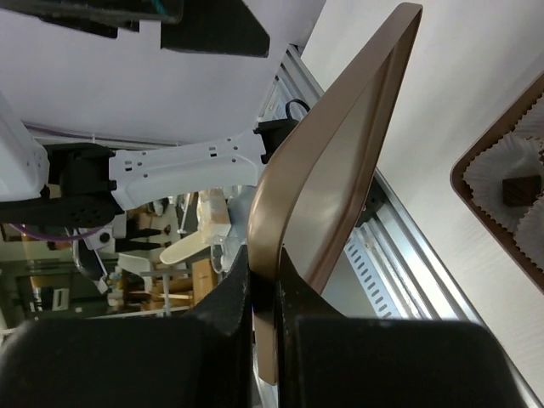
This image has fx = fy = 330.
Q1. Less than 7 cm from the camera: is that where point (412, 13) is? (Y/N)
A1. N

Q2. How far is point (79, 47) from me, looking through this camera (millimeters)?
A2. 564 mm

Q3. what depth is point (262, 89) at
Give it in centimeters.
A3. 75 cm

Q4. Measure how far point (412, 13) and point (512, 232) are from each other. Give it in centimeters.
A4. 22 cm

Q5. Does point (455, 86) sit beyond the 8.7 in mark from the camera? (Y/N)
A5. Y

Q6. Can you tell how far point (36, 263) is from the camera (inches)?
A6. 150 in

